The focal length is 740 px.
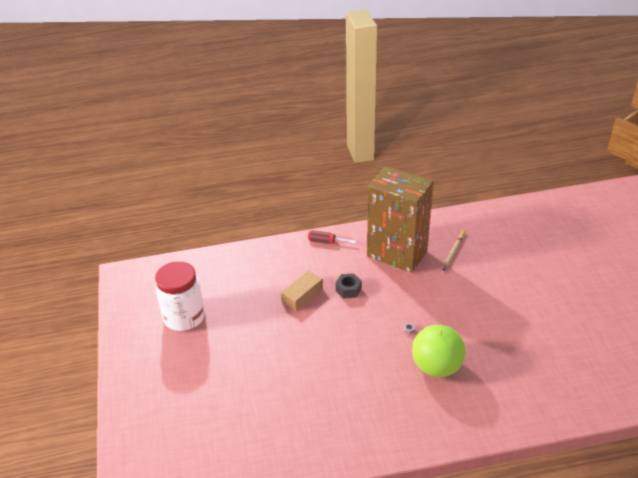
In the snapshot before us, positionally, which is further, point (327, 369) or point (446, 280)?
point (446, 280)

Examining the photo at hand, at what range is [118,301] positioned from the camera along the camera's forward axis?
125.6 centimetres

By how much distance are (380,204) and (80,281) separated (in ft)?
5.189

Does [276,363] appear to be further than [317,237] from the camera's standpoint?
No

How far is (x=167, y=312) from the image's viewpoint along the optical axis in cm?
117.0

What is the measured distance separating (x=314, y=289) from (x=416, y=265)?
0.186 m

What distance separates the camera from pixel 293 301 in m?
1.214

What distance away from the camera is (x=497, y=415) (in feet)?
3.499

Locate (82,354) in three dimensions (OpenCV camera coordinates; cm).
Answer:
(-73.0, 35.5, 226.0)

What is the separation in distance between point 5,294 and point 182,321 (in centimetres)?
153.7

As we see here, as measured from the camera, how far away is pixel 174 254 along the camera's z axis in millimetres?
1340

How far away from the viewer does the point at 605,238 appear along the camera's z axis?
4.388 feet

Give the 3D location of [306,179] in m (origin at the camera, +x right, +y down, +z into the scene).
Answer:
(-0.048, -0.230, 2.887)

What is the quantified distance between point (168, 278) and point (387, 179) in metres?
0.388

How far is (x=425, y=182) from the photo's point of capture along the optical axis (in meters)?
1.217

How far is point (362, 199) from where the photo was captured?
278.3 centimetres

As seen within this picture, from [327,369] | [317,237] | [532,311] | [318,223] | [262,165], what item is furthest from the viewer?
[262,165]
